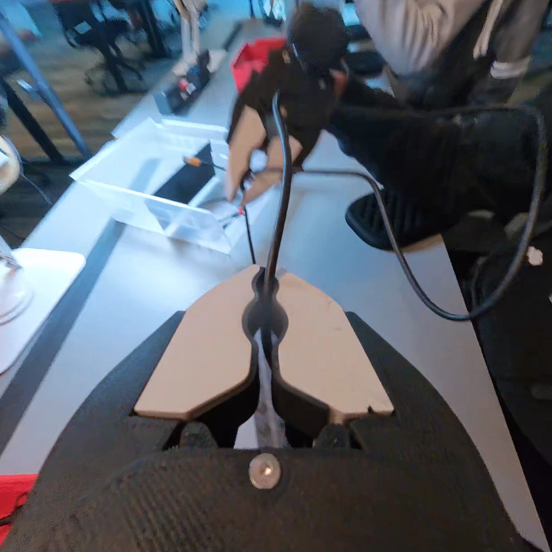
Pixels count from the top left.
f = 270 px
I'd like the distance from the camera to point <184, 488>.
A: 45 mm B: 93 mm
A
Has point <49, 441> got more than 190 mm of space between it and the camera?
A: No B: Yes
B
What's the camera depth reading for point <119, 44>?
A: 1025 mm B: 3840 mm C: 1984 mm
B
Work out whether point <127, 39> or point <106, 11> is the more distant one.
A: point <106, 11> B: point <127, 39>
B
Guess how far point <485, 321> is from the lens.
A: 3487 mm B: 1614 mm C: 747 mm D: 346 mm
D
If I'm looking through this camera, how far away is point <200, 303>?
A: 48 mm B: 97 mm C: 401 mm D: 198 mm
B
